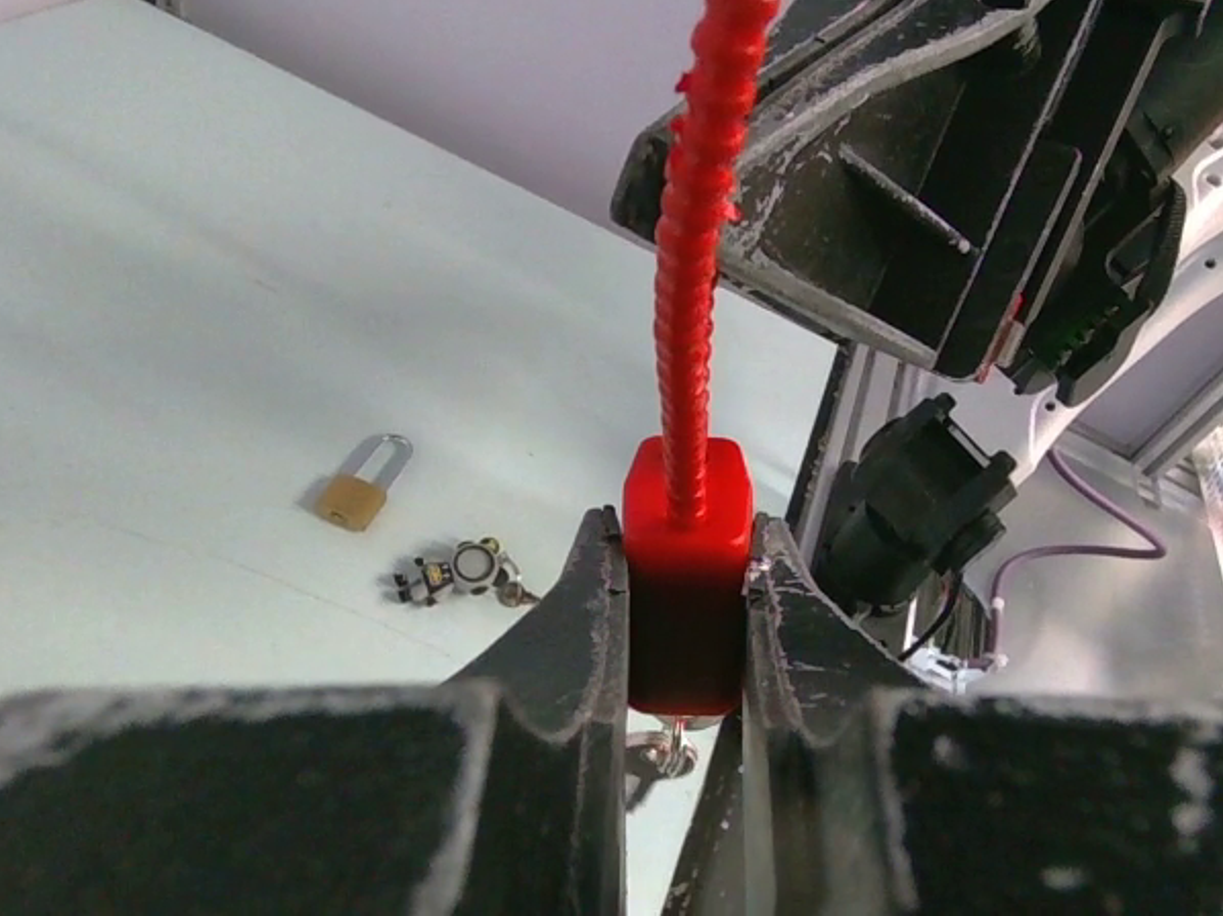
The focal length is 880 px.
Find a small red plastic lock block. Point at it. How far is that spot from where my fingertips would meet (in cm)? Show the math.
Where the fingertips would meet: pixel (700, 539), depth ≈ 14.9 cm
Small red plastic lock block: pixel (688, 559), depth ≈ 11.6 cm
Forward = object depth - fingertip depth = 11.6 - 14.9 = -3.3 cm
Right of the fingertips ≈ -0.1 cm
Down from the fingertips ≈ -0.2 cm
Distance = √(forward² + right² + down²) = √((-3.3)² + (-0.1)² + (-0.2)²) = 3.3 cm
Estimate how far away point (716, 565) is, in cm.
11.5
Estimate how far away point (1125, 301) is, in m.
0.290
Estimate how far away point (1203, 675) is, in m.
0.658
